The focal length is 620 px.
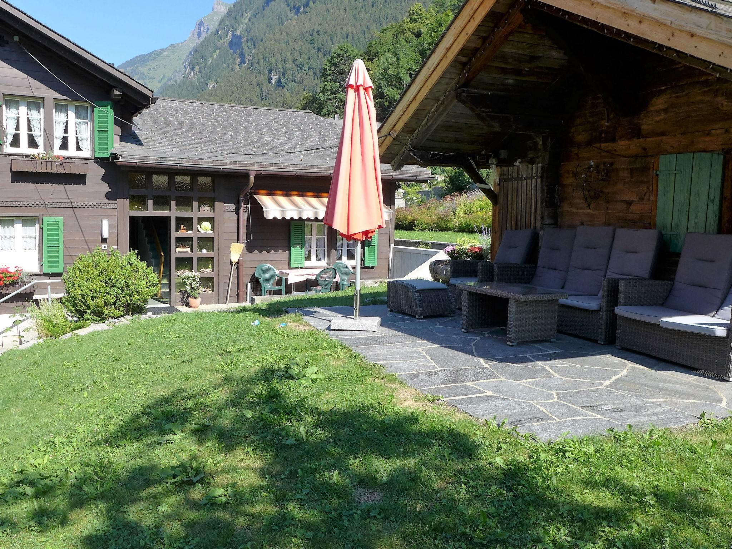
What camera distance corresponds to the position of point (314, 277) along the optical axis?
1475 centimetres

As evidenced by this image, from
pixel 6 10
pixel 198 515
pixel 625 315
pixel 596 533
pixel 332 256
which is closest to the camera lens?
pixel 596 533

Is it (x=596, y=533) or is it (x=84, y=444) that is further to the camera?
(x=84, y=444)

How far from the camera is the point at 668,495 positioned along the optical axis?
2.84m

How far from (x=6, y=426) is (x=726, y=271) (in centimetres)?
623

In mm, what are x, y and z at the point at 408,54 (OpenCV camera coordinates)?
(3228, -16627, 46688)

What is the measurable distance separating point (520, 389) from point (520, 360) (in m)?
0.92

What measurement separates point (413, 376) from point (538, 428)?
52.4 inches

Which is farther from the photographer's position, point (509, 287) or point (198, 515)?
point (509, 287)

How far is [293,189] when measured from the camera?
14688 millimetres

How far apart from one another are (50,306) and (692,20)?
9.29 meters

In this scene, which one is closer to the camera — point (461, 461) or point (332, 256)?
point (461, 461)

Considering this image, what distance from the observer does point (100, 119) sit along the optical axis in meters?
12.6

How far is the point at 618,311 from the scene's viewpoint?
5.66m

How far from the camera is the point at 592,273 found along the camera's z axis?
6.87 metres

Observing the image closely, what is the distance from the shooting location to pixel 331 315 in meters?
7.65

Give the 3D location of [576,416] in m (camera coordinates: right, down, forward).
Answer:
(1.33, 0.89, 3.89)

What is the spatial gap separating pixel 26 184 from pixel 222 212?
391cm

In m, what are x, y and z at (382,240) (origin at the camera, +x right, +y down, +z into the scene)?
(0.43, -0.90, 16.11)

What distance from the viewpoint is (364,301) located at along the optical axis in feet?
30.1

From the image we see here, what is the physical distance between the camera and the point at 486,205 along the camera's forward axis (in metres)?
25.3

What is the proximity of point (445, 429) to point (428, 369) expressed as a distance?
140cm

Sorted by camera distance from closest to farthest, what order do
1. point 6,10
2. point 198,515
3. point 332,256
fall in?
point 198,515 → point 6,10 → point 332,256
